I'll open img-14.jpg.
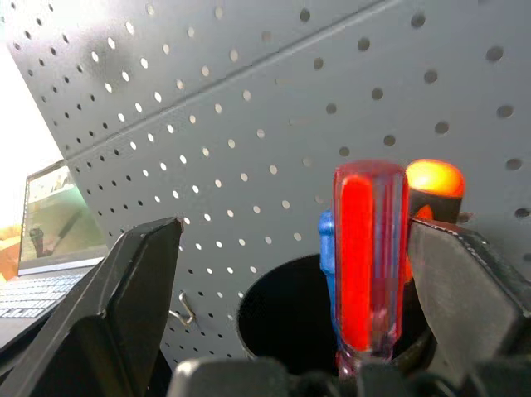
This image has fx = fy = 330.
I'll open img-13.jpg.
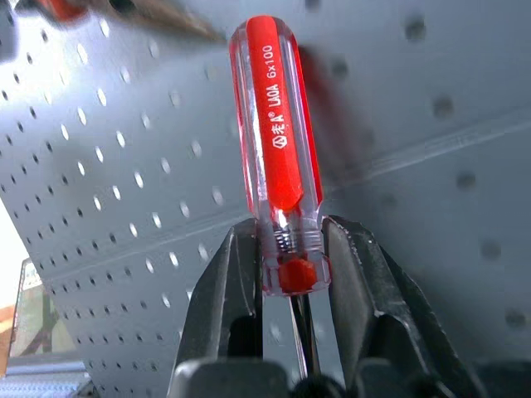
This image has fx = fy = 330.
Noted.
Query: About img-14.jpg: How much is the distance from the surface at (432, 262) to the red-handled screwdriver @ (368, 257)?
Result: 18 millimetres
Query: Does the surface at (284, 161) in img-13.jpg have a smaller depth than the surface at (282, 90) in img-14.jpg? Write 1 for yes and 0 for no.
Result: 1
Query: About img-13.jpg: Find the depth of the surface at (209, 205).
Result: 153 millimetres
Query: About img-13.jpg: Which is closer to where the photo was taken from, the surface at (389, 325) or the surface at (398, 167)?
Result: The surface at (389, 325)
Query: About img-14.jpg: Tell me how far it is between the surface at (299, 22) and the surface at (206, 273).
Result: 216 millimetres
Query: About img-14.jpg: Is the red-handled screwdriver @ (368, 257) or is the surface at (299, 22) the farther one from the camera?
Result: The surface at (299, 22)
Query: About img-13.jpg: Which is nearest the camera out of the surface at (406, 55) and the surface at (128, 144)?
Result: The surface at (406, 55)
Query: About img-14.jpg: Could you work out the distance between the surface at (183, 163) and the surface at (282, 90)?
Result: 104 millimetres
